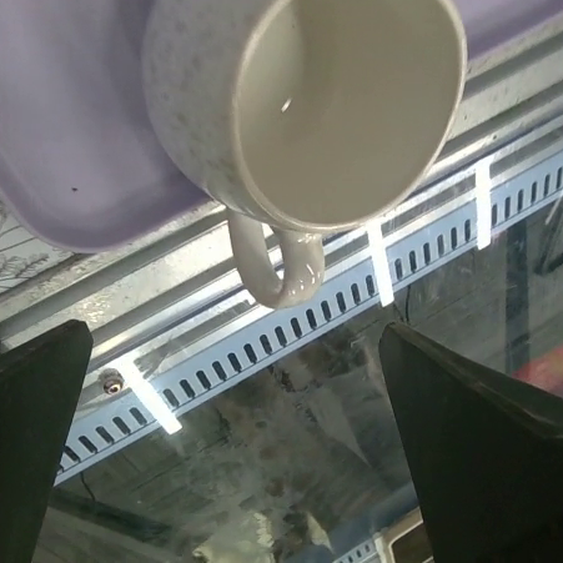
**Question:** Is the separation between the white cup at [305, 83] and the tool tip below 20 cm?
**Answer:** yes

